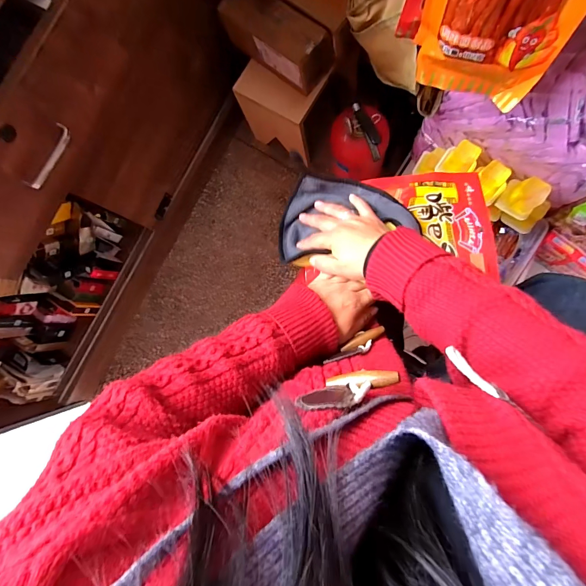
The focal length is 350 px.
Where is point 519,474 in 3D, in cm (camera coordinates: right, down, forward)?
(11.9, 9.4, 17.9)

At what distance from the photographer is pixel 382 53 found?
61.5cm

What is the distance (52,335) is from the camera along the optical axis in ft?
3.091

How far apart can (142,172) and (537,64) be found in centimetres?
80.8

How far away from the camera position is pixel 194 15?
0.800 meters

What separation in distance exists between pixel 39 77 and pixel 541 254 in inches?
39.96

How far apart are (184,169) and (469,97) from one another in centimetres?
74.1

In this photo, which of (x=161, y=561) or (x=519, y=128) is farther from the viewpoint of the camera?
(x=519, y=128)

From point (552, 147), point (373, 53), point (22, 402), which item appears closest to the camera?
point (552, 147)

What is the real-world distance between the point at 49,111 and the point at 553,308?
75.9 centimetres

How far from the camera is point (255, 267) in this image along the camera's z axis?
1.056 metres

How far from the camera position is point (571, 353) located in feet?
0.819

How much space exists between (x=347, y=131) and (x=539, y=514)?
978 millimetres

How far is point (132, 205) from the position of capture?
868 millimetres

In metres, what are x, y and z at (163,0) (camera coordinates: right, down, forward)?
(-0.265, -0.604, 0.701)

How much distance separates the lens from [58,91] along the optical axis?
0.485m

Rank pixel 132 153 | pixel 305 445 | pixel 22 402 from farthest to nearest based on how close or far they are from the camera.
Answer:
pixel 22 402 > pixel 132 153 > pixel 305 445

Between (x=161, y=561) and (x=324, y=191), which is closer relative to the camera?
(x=161, y=561)

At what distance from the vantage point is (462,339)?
0.303 m

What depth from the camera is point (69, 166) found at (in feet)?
1.815

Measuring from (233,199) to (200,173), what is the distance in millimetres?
124

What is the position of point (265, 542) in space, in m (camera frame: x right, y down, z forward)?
(-0.011, 0.106, 0.152)

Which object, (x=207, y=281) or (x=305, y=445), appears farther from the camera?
(x=207, y=281)
